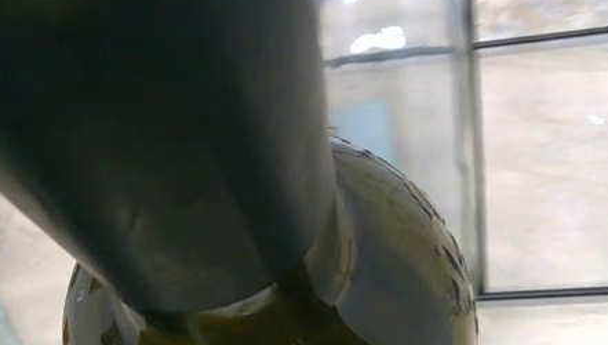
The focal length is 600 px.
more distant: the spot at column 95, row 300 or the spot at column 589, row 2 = spot at column 589, row 2
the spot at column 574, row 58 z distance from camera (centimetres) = 43.3
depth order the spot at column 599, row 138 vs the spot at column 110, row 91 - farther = spot at column 599, row 138
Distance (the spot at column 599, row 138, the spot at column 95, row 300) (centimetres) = 37.8
